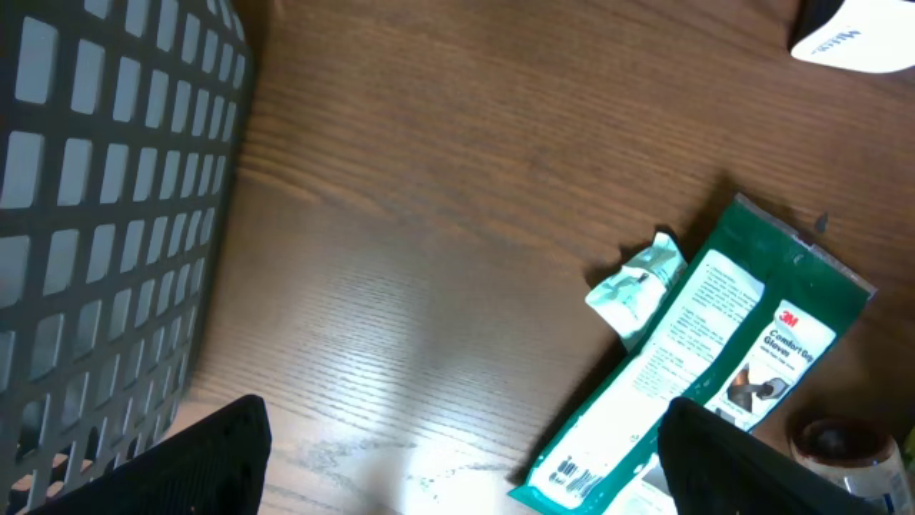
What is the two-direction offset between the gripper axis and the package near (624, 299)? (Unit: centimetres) 13 centimeters right and 11 centimeters down.
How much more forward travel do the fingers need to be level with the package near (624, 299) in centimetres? 24 centimeters.
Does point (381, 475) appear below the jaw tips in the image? Yes.
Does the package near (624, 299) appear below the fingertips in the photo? No.
